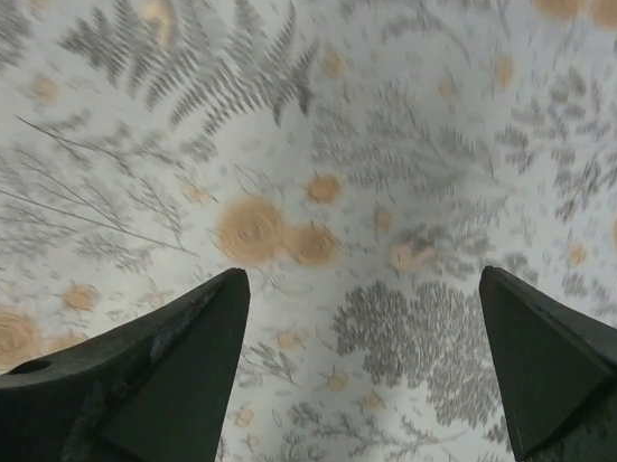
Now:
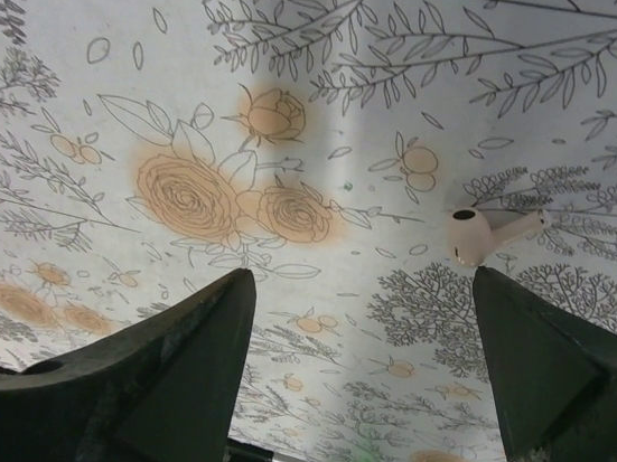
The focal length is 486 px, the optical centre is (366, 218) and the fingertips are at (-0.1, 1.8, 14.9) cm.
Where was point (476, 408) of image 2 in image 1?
[381, 420]
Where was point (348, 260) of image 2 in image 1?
[332, 279]
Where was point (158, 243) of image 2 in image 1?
[207, 265]
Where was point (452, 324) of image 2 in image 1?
[379, 331]
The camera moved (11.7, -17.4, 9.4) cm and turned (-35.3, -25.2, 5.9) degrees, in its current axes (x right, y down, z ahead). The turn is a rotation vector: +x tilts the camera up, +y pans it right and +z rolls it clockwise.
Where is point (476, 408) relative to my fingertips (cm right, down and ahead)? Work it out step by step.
Same point in image 1: (381, 420)
Lens distortion: small
Without the rotation = (381, 420) rotated by (35.3, 25.2, -5.9) degrees = (619, 94)
Parallax in y = 94 - 408 = -314 px
Pixels from centre = 94 - 218 = -124 px
Depth = (focal length * move down - pixels from centre * move ahead) / parallax = (486 * (-17.4) - (-124) * 9.4) / (-314) = (-8456.4 - (-1165.6)) / (-314) = -7290.8 / (-314) = 23.2 cm
Right of the camera = (x - centre x) * depth / focal length = (476 - 366) * 23.2 / 486 = 5.3 cm
Down from the camera = (y - centre y) * depth / focal length = (408 - 218) * 23.2 / 486 = 9.1 cm
From the fingertips = (right, down, depth) - fingertips = (5.3, 9.1, 23.2) - (-0.1, 1.8, 14.9) = (5.4, 7.3, 8.3) cm
Is that point where the fingertips would close? no
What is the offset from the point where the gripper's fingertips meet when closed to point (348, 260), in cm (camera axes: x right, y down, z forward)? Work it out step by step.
Same point in image 1: (332, 279)
Lens distortion: small
Without the rotation = (332, 279) rotated by (35.3, 25.2, -5.9) degrees = (562, -65)
Parallax in y = -65 - 260 = -325 px
Pixels from centre = -65 - 218 = -283 px
Depth = (focal length * move down - pixels from centre * move ahead) / parallax = (486 * (-17.4) - (-283) * 9.4) / (-325) = (-8456.4 - (-2660.2)) / (-325) = -5796.2 / (-325) = 17.8 cm
Right of the camera = (x - centre x) * depth / focal length = (348 - 366) * 17.8 / 486 = -0.7 cm
Down from the camera = (y - centre y) * depth / focal length = (260 - 218) * 17.8 / 486 = 1.5 cm
From the fingertips = (right, down, depth) - fingertips = (-0.7, 1.5, 17.8) - (-0.1, 1.8, 14.9) = (-0.6, -0.3, 2.9) cm
Is that point where the fingertips would close? no
